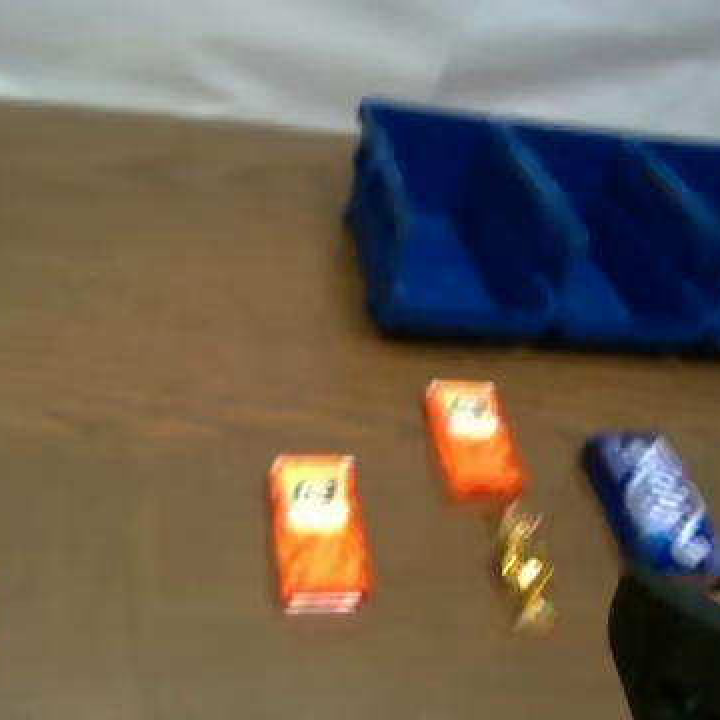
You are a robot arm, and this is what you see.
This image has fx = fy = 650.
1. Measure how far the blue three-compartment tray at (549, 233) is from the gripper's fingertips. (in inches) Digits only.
12.9
